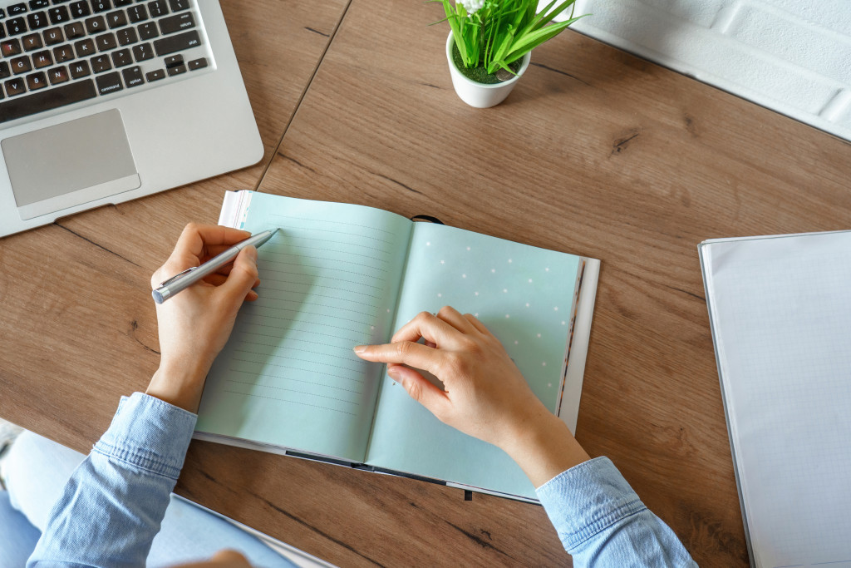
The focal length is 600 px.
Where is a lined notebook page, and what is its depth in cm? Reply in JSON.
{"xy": [308, 328], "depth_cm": 52.0}
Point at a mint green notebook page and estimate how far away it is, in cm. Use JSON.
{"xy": [509, 315], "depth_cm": 53.5}
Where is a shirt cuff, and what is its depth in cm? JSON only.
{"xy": [587, 500], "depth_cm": 47.0}
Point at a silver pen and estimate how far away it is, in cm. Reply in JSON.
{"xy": [207, 267], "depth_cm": 49.4}
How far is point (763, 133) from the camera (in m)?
0.594
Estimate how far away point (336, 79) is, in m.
0.604
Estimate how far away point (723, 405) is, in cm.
52.9
